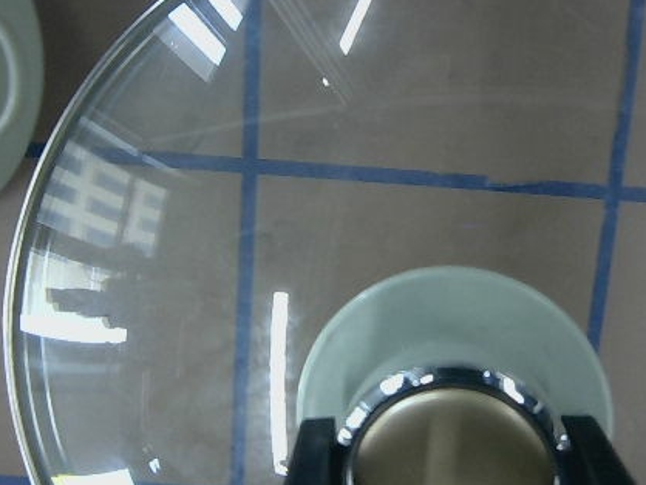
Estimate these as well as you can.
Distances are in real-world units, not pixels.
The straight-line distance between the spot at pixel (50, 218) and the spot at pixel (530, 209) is 12.7 in.
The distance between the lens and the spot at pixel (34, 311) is 8.5 in.
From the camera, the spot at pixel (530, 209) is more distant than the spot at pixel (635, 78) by 2.4 in.
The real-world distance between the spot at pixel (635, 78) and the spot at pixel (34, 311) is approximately 13.2 in.
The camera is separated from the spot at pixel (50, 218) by 8.3 in.
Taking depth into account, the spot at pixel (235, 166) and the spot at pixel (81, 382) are 8.9 in apart.
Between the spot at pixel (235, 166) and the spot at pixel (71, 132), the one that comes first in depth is the spot at pixel (71, 132).
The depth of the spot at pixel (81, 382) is 8.9 in.
